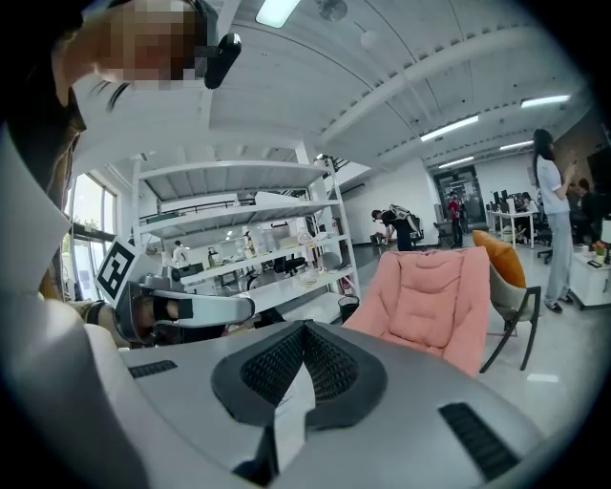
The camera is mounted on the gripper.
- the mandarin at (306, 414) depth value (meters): Mandarin not found.
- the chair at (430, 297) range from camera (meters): 0.63
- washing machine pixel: Not in view.
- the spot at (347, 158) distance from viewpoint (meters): 2.82
